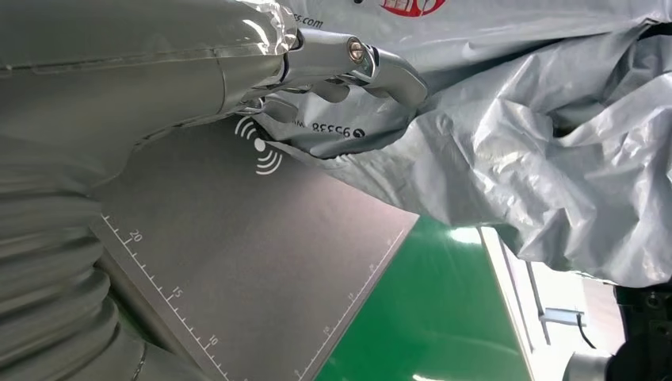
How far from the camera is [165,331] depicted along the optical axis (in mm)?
210

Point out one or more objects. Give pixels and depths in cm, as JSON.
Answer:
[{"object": "white wireless symbol", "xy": [262, 146], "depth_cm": 27.8}]

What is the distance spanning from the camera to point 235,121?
0.856ft

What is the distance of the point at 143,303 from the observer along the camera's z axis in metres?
0.203
